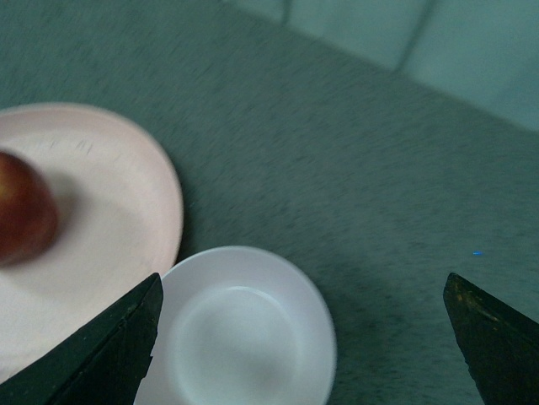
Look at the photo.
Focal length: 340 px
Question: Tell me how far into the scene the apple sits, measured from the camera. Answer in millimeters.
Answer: 238

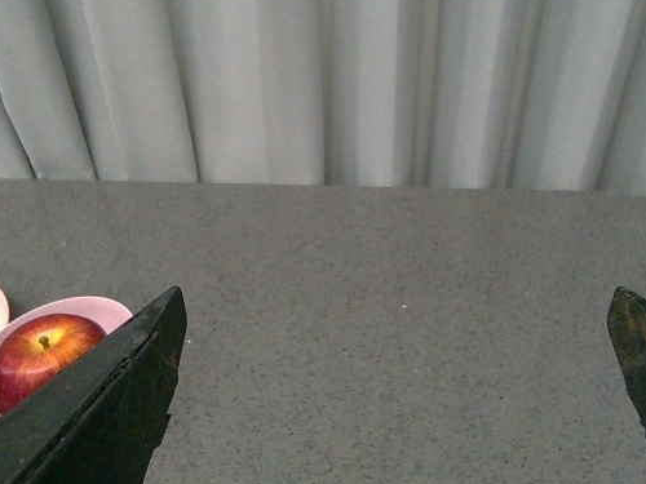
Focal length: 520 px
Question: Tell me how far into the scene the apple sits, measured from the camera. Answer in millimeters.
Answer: 369

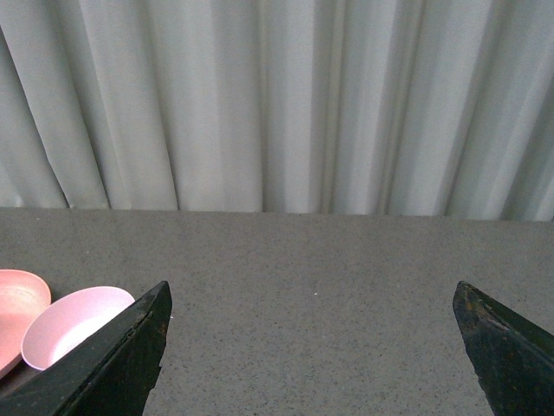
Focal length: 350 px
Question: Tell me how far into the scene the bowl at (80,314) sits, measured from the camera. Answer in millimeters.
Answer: 442

